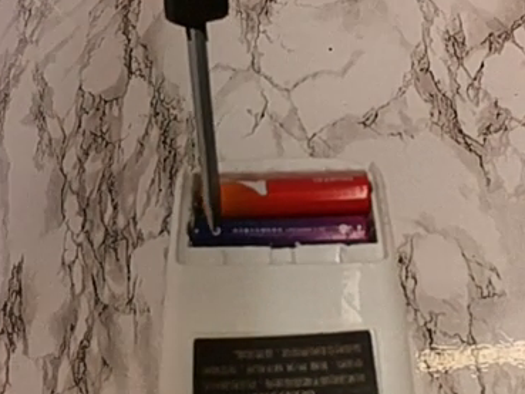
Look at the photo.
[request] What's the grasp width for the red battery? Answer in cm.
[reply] approx. 1.2 centimeters
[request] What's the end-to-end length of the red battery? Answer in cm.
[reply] approx. 3.8 centimeters
